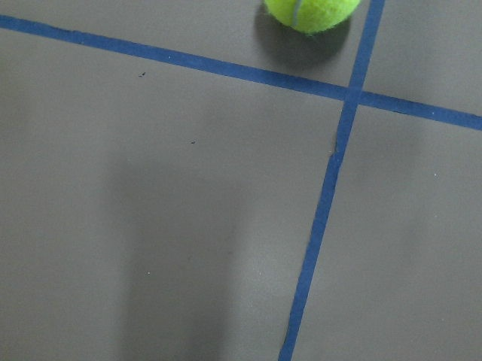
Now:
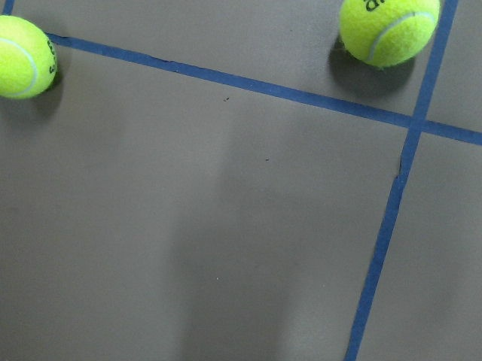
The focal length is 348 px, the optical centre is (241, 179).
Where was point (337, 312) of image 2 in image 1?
[275, 299]
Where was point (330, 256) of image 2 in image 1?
[266, 243]
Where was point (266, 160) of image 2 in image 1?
[192, 143]
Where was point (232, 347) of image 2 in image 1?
[170, 340]
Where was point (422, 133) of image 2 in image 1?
[359, 106]
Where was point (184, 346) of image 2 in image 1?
[120, 343]
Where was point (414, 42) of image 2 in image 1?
[341, 4]
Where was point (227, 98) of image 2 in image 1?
[143, 73]
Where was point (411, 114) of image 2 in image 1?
[347, 85]
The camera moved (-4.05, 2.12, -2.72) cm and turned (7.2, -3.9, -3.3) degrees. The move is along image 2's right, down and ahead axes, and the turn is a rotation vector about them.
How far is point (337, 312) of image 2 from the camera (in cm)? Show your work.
Same point in image 1: (275, 299)
Lens distortion: small
With the camera's turn undone = (275, 299) rotated by (-7.2, 3.9, 3.3) degrees = (293, 354)
Shift in x = 293 - 337 = -44 px
Pixels from centre = 293 - 241 = 52 px
Depth = (focal length · move right - pixels from centre · move ahead) / shift = (348 · (-4.05) - 52 · (-2.72)) / (-44) = (-1409.4 - (-141.44)) / (-44) = -1267.96 / (-44) = 28.8 cm
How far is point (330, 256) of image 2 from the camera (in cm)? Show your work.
Same point in image 1: (266, 243)
Lens distortion: small
With the camera's turn undone = (266, 243) rotated by (-7.2, 3.9, 3.3) degrees = (286, 292)
Shift in x = 286 - 330 = -44 px
Pixels from centre = 286 - 241 = 45 px
Depth = (focal length · move right - pixels from centre · move ahead) / shift = (348 · (-4.05) - 45 · (-2.72)) / (-44) = (-1409.4 - (-122.4)) / (-44) = -1287 / (-44) = 29.2 cm
